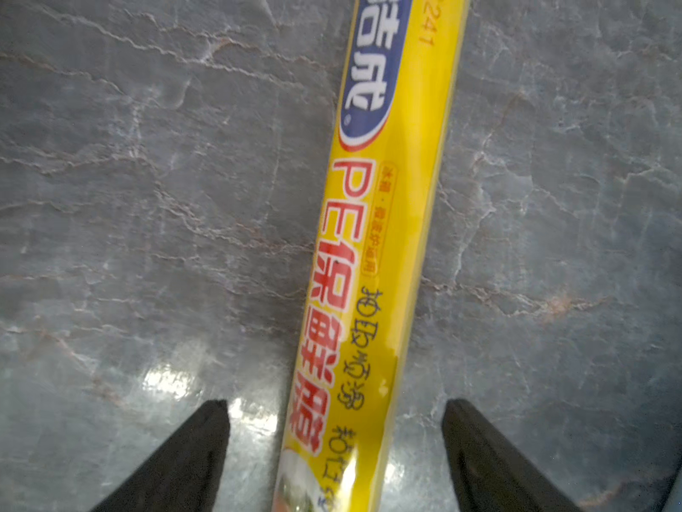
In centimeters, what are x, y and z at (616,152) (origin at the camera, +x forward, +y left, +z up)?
(15.6, -14.4, 5.1)

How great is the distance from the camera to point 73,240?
0.347ft

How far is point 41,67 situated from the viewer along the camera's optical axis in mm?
99

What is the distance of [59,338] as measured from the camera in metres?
0.108

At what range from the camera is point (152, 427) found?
11.8cm

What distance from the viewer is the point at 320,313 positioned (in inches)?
3.72

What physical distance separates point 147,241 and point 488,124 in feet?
0.522

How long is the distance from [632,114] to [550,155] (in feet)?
0.180

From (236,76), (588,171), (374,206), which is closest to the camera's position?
(374,206)

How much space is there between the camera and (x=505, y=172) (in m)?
0.143

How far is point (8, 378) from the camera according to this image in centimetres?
10.5

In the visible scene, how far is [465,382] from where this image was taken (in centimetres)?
14.8

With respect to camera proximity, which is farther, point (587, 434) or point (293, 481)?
point (587, 434)

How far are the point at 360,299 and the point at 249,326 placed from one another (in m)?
0.058

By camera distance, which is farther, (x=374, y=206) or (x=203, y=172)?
(x=203, y=172)

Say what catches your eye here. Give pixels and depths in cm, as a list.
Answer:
- yellow roll (378, 248): 9.1 cm
- table (95, 222): 10.7 cm

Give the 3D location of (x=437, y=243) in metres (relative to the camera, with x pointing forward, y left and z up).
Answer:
(0.138, -0.046, 0.005)
